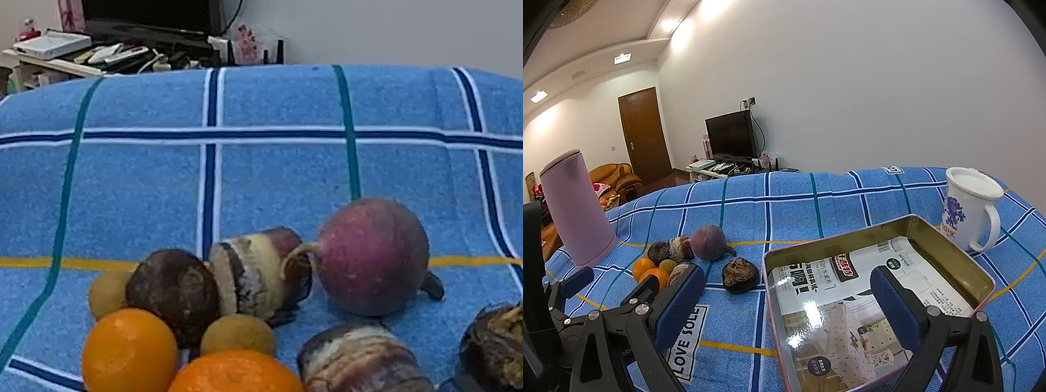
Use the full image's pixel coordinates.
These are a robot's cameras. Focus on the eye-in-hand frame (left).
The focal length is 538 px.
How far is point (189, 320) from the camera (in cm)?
21.1
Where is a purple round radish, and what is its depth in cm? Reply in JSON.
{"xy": [374, 254], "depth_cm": 20.4}
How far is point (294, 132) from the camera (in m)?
0.294
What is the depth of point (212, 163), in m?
0.293
